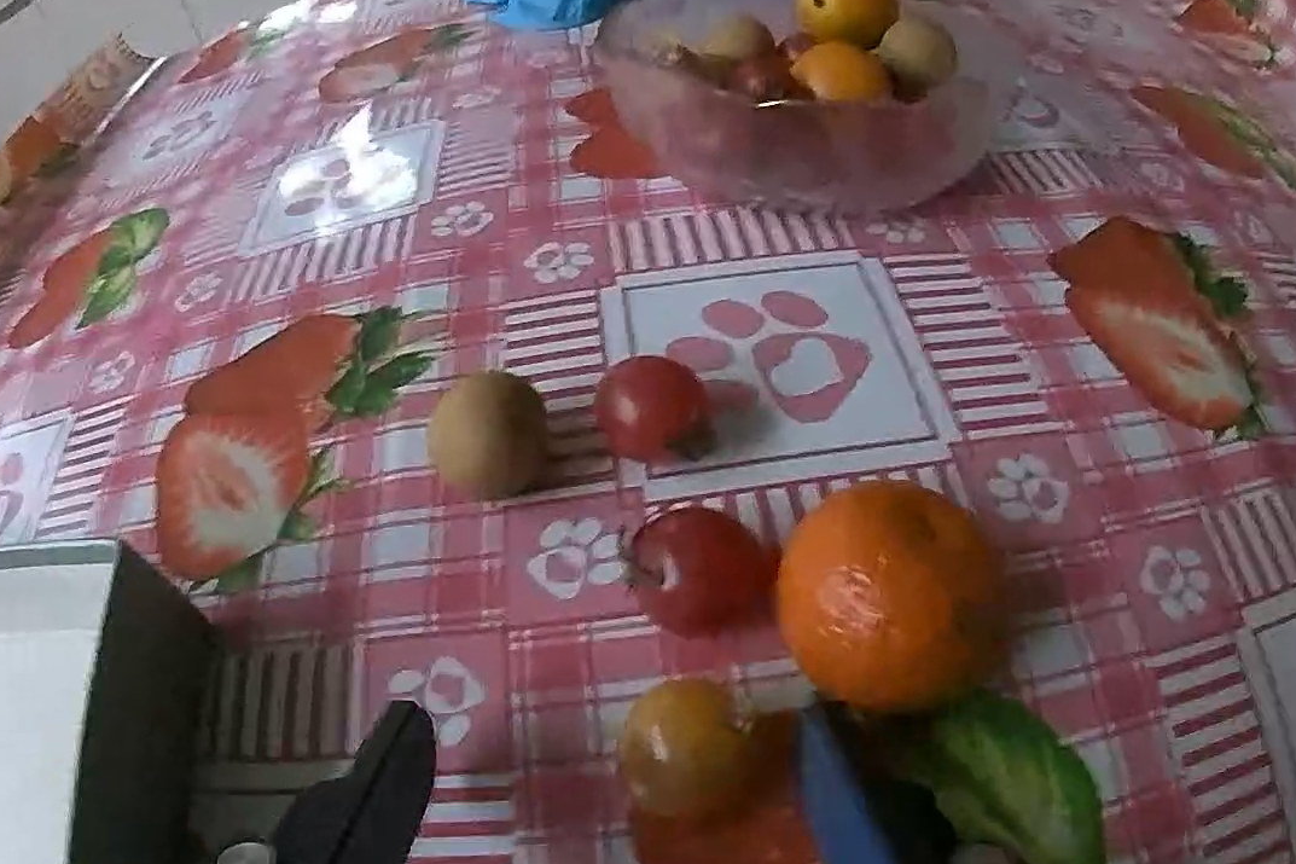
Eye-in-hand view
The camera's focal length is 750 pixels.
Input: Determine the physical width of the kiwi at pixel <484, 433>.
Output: 2.5 cm
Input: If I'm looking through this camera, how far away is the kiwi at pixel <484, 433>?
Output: 14.4 cm
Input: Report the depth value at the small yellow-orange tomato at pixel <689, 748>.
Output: 11.0 cm
